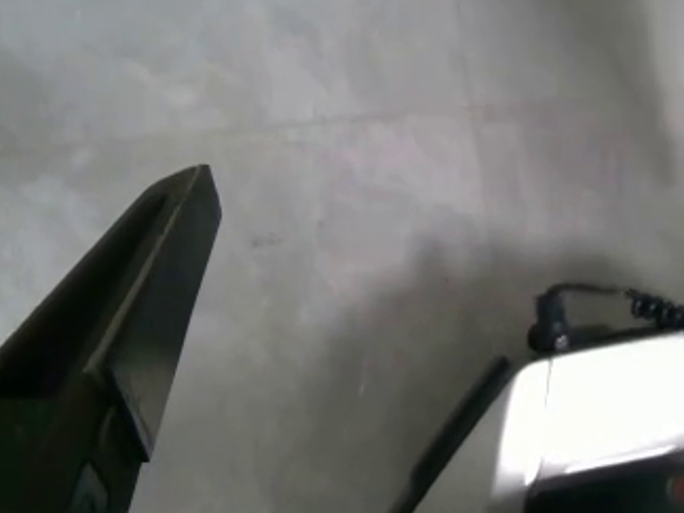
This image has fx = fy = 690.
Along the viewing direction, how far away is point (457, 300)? approx. 76.0 cm
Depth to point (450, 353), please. approx. 75.3 cm
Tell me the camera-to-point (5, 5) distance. approx. 78.2 cm
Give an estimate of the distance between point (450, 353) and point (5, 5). approx. 62.0 cm
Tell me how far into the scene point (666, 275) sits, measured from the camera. approx. 76.4 cm
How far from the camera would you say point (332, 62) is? approx. 78.8 cm
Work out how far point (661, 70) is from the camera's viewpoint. approx. 78.7 cm
